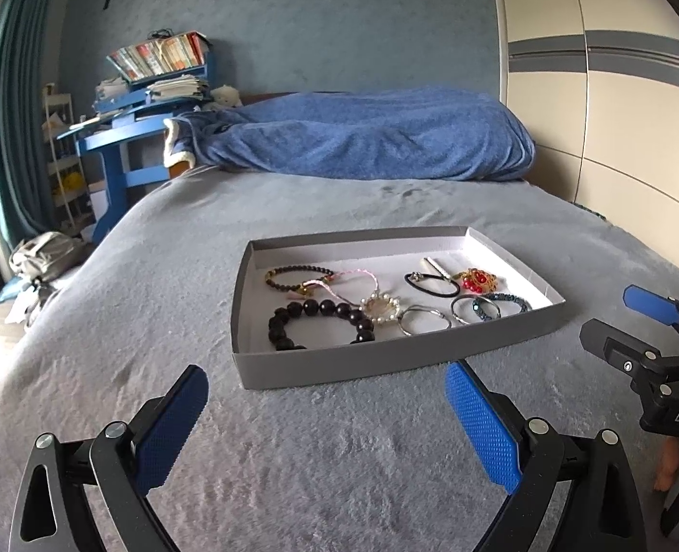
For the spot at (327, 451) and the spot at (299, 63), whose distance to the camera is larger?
spot at (299, 63)

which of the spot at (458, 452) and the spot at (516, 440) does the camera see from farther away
spot at (458, 452)

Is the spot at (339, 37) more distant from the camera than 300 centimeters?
nope

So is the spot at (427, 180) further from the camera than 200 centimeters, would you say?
nope

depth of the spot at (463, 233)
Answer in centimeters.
37.9

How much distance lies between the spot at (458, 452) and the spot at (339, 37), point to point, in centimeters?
192.1

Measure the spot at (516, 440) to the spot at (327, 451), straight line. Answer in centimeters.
11.9

